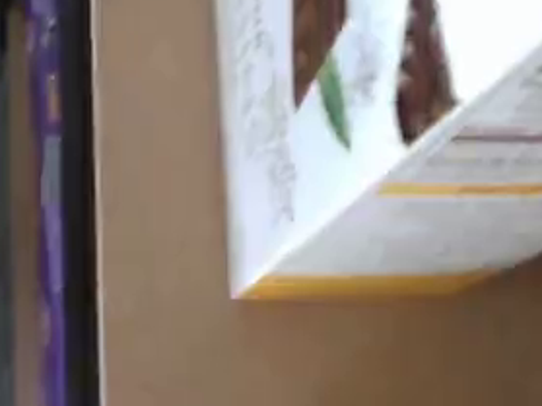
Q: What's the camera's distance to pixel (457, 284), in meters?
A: 0.26 m
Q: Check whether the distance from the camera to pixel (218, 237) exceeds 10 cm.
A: yes
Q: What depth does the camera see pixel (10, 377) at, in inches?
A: 37 in
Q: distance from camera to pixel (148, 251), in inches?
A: 10 in
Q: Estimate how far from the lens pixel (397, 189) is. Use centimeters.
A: 17 cm
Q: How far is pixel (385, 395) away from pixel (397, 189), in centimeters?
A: 10 cm
